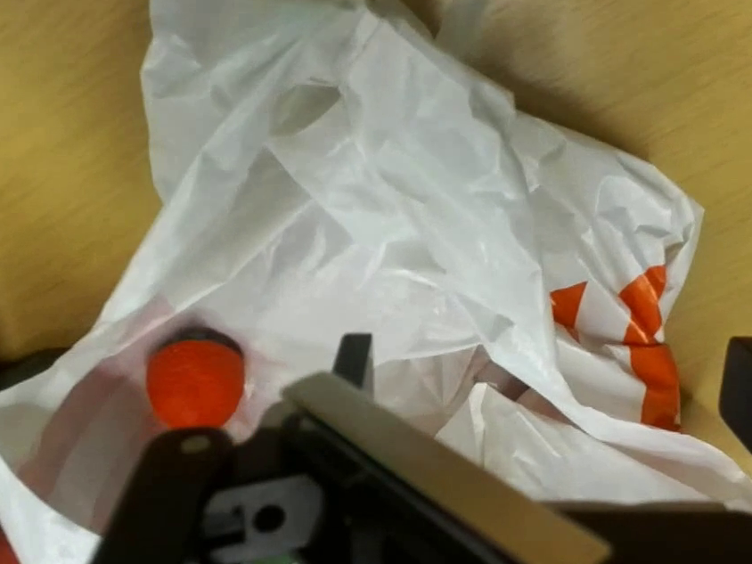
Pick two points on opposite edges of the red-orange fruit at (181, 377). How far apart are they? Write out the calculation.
Actual span ≈ 4.4 cm
Endpoints: (145, 377), (244, 377)
Span in the image = 244 - 145 = 99 px
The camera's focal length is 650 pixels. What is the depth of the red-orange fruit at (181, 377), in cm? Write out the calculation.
Depth = focal length · actual span / span in the image = 650 · 4.4 / 99 = 28.9 cm
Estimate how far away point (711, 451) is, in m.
0.277
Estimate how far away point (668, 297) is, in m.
0.280
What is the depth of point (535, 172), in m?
0.247
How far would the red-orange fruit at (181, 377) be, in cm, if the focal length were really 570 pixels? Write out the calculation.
Depth = focal length · actual span / span in the image = 570 · 4.4 / 99 = 25.3 cm
